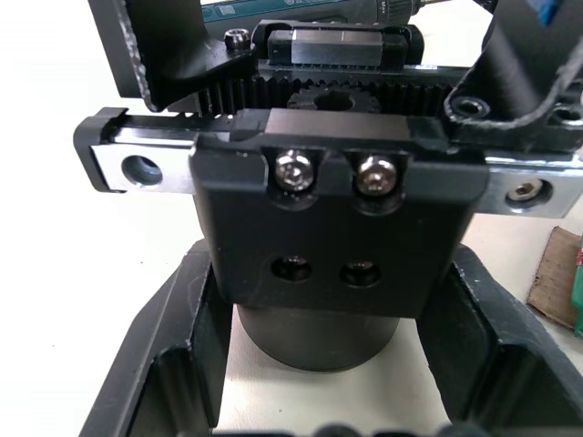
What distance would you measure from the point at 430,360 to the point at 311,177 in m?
0.049

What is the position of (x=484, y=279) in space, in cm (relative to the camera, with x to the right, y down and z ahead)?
(3.6, 1.2, 6.6)

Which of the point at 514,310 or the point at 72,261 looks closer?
the point at 514,310

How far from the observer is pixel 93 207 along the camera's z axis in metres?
0.134

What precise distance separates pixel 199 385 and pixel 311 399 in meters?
0.037

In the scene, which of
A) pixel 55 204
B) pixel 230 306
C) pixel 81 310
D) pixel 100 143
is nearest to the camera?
pixel 100 143

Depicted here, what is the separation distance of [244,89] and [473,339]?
0.061m

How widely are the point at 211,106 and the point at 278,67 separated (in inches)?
0.60

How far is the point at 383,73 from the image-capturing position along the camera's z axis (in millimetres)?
70

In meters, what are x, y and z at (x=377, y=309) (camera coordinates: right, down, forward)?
(0.015, 0.017, 0.063)

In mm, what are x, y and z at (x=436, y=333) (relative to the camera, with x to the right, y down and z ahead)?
(29, 24, 71)

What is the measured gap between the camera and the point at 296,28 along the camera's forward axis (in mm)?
73

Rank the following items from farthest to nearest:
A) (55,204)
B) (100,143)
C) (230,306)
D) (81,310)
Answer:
(55,204) → (81,310) → (230,306) → (100,143)

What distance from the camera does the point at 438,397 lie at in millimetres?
87

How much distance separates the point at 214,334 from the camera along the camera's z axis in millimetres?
67

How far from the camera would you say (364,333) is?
79 millimetres

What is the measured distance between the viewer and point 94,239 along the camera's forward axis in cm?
12.2

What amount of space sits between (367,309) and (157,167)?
0.043 meters

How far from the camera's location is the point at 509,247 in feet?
0.394

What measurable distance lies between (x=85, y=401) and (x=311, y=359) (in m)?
0.055

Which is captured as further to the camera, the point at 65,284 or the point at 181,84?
the point at 65,284

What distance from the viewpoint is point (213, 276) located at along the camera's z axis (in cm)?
6.9

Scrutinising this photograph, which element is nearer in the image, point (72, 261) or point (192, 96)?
point (192, 96)
